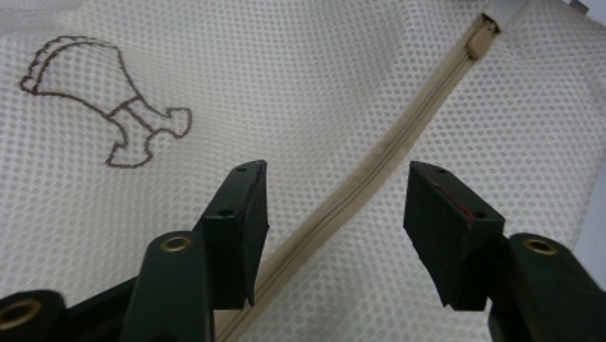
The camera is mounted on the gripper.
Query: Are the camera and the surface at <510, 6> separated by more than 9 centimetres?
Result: Yep
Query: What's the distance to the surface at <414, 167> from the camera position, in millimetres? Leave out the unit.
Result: 96
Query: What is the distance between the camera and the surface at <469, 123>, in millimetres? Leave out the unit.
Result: 173
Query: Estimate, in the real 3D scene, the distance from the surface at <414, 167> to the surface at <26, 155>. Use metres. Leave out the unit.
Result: 0.164
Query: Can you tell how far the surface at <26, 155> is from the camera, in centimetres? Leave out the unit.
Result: 14.7
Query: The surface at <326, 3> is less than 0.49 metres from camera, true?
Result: Yep
